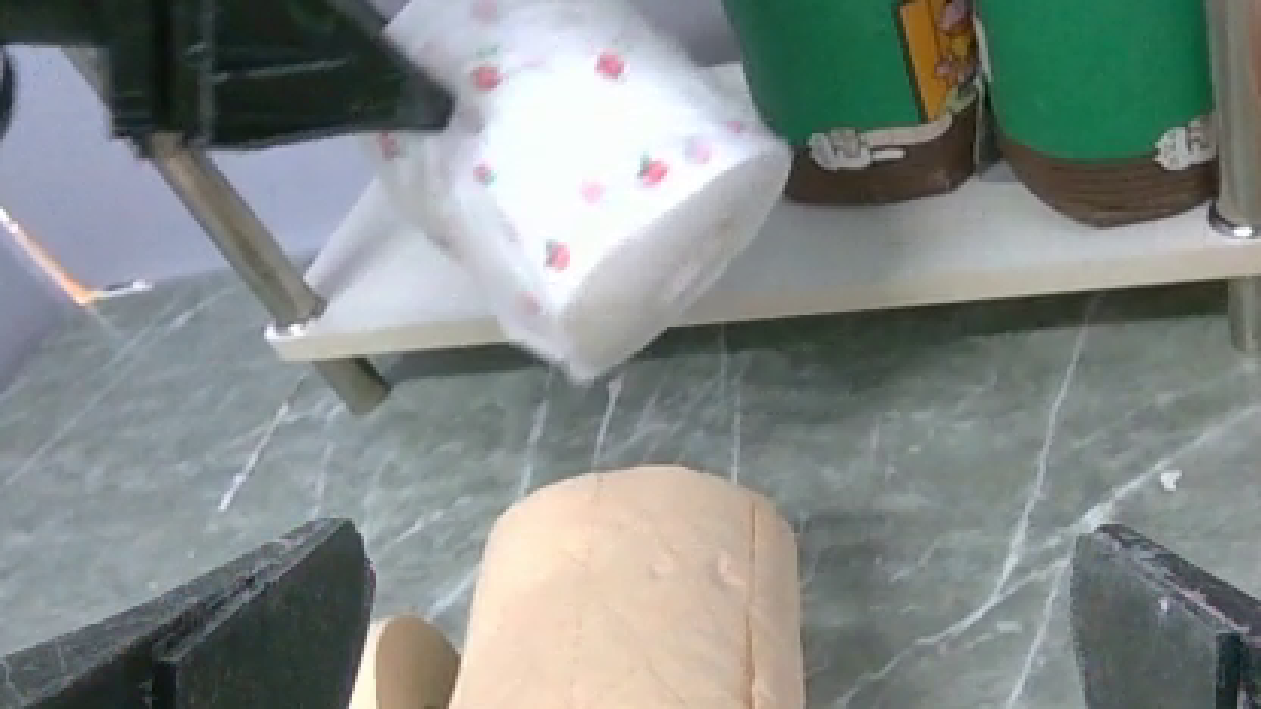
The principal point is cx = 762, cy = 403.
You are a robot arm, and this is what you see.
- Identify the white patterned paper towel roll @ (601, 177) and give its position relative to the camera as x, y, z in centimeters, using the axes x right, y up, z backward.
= (-5.1, 7.1, -37.6)
